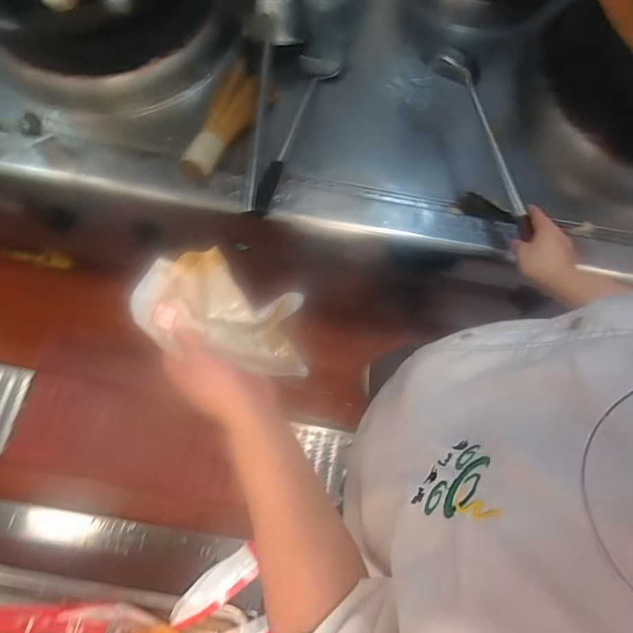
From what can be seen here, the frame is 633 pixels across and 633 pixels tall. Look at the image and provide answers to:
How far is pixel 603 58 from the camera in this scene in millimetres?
740

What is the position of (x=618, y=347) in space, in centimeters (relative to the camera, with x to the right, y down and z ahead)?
(16.3, 1.7, 22.3)

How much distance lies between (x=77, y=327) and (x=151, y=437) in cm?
43.6

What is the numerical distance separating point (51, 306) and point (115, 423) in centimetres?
45.2

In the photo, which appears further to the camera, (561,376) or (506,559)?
(561,376)

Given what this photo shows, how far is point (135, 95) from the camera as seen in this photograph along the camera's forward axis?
0.82m

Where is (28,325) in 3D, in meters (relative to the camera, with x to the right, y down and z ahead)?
(-0.984, 0.032, 1.410)

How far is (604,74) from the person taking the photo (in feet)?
2.48

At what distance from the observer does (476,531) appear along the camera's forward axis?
202 millimetres

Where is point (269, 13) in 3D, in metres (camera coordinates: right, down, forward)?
(-0.090, -0.578, 0.788)

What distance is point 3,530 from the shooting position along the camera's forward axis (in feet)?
3.50

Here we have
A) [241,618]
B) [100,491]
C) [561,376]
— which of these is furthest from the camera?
[100,491]

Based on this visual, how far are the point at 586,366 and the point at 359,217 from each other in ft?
1.82

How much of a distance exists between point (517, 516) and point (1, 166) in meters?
0.93

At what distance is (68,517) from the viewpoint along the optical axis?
1.12 meters

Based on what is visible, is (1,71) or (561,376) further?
(1,71)

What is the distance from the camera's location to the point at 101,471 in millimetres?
1316

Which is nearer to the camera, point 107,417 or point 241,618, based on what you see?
point 241,618

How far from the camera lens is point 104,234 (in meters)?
1.07

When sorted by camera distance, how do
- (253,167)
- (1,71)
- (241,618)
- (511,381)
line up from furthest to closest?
(1,71)
(253,167)
(241,618)
(511,381)

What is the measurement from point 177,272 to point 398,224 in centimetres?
44.7

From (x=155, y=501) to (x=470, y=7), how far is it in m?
1.59

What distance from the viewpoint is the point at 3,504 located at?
110.9cm
